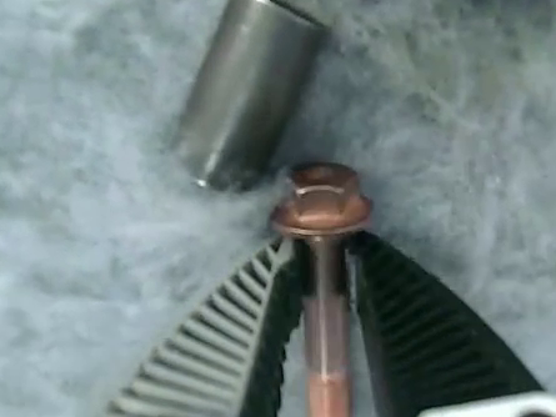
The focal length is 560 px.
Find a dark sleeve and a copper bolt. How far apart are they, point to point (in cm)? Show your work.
Dark sleeve: pixel (249, 88), depth ≈ 9.6 cm
Copper bolt: pixel (324, 304), depth ≈ 11.5 cm
Difference across the image ≈ 4.2 cm
Depth difference = 11.5 − 9.6 = 1.9 cm
Straight-line distance = √(difference across the image² + depth difference²) = √(4.2² + 1.9²) = 4.6 cm
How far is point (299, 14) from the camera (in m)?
0.09
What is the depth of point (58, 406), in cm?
13.1
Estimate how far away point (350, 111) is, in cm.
11.0
